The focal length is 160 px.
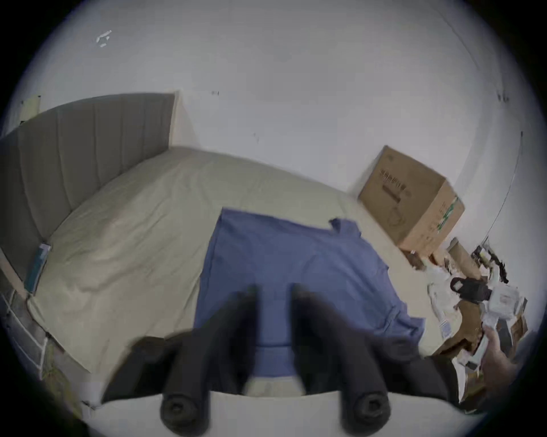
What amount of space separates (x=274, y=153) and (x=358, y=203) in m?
0.718

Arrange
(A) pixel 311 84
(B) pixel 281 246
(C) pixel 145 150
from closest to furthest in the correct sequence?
(B) pixel 281 246, (C) pixel 145 150, (A) pixel 311 84

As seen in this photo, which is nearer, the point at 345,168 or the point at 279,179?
the point at 279,179

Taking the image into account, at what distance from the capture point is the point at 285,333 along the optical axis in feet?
0.895

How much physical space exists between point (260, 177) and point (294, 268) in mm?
584

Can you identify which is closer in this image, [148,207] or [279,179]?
[148,207]

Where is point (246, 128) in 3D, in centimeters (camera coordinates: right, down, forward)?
(-17.3, -57.8, 92.0)

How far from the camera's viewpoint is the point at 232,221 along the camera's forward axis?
49.9 cm

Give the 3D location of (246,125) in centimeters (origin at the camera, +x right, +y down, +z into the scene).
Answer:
(-17.0, -59.5, 90.8)

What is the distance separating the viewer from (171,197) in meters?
0.494

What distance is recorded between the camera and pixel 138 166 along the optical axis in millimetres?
587

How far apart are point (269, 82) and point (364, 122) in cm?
69.2

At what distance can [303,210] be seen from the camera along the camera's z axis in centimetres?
71.4

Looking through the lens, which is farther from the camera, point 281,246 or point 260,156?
point 260,156

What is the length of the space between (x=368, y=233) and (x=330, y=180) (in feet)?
1.797

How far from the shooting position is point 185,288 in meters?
0.284

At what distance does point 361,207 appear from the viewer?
1054mm

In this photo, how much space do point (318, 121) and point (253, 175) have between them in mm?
569

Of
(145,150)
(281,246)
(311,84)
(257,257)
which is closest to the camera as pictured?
(257,257)

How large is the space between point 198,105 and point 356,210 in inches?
48.46

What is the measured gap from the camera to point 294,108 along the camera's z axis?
0.851m

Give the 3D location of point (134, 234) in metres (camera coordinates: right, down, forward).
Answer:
(-0.371, 0.039, 0.326)

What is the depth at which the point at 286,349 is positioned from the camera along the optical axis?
243mm
